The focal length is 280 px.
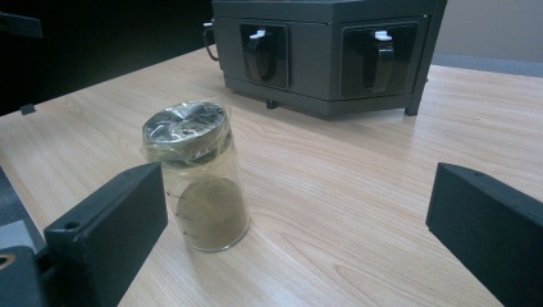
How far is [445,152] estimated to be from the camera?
1.096 ft

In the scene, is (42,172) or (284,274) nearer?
(284,274)

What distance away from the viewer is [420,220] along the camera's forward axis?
255 mm

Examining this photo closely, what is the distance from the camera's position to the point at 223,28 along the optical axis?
468mm

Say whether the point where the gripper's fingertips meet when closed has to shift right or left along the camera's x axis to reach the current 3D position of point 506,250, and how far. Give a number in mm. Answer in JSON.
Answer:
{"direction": "right", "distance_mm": 48}

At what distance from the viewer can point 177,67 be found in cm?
74.5

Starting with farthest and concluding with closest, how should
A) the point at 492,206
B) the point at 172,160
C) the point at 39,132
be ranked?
the point at 39,132, the point at 172,160, the point at 492,206

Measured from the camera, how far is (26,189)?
354 mm

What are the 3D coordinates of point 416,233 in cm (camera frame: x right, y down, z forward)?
(12.9, 7.1, 24.5)

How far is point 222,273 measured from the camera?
0.229m

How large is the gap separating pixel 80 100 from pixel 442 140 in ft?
2.278

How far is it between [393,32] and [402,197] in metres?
0.205

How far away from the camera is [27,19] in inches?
18.97

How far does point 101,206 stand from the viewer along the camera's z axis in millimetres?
67

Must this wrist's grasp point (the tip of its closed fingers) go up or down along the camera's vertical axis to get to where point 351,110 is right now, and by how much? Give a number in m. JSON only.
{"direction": "up", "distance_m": 0.069}

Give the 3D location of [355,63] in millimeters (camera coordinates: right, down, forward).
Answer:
(111, -119, 366)

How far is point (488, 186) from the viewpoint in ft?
0.242

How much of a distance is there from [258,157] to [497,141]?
30.0 centimetres

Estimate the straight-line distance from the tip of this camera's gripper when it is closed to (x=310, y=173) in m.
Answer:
0.218

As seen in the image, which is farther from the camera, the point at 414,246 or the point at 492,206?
the point at 414,246

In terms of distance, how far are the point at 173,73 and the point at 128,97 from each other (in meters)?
0.152

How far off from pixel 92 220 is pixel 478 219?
96mm

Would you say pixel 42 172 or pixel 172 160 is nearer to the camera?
pixel 172 160

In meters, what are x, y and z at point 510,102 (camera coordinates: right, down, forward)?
(0.364, -0.077, 0.420)

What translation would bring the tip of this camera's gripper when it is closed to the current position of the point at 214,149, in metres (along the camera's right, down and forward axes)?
(-0.050, -0.010, 0.091)

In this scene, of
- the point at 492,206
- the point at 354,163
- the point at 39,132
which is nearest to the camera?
the point at 492,206

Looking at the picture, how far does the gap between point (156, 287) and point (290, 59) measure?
0.331m
